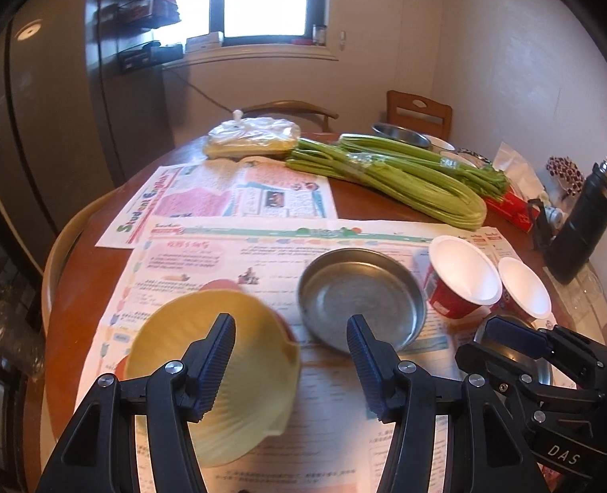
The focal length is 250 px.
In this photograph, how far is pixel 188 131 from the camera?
46.28 inches

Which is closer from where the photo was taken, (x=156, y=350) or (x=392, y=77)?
(x=156, y=350)

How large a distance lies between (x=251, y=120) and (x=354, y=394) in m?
0.569

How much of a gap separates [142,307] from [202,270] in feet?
0.281

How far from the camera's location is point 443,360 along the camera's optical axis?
0.679ft

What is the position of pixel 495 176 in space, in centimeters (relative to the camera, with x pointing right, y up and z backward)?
(37.5, 14.0, -35.9)

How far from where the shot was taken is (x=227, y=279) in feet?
0.817

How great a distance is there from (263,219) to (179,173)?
0.805 feet

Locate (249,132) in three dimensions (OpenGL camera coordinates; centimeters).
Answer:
(-11.7, 25.4, -49.4)

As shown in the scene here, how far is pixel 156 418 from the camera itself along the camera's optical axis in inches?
1.90

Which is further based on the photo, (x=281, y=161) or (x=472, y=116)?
(x=472, y=116)

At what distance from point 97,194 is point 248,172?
0.681 meters

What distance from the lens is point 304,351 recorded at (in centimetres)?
21.5

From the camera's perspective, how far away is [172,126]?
1125 millimetres

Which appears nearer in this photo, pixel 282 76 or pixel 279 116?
pixel 282 76

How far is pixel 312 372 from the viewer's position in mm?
201

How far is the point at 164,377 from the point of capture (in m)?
0.067
